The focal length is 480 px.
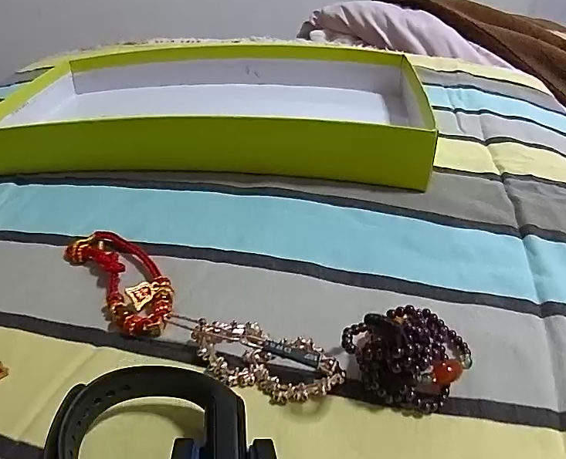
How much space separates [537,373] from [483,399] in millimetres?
27

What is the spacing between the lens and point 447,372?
13.8 cm

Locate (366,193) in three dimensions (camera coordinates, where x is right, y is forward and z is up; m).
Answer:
(0.042, 0.235, 0.019)

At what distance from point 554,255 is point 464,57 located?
43.6 cm

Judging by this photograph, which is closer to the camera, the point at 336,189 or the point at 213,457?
the point at 213,457

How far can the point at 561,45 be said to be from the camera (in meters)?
0.622

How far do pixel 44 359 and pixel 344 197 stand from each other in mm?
154

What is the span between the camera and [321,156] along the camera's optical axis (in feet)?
0.773

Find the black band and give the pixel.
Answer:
(137,435)

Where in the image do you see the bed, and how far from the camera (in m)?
(454, 250), 0.201 m

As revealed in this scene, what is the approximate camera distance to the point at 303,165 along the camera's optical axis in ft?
0.788

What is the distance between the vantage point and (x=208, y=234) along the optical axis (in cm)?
20.8

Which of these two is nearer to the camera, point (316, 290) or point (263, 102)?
point (316, 290)

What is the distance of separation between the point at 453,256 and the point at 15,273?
194mm

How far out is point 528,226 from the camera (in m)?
0.216

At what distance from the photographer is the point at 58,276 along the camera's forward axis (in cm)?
18.7

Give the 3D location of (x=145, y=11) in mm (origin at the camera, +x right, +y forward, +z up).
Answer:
(-360, 1220, 641)

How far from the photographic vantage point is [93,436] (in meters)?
0.126

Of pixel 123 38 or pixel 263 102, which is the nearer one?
pixel 263 102
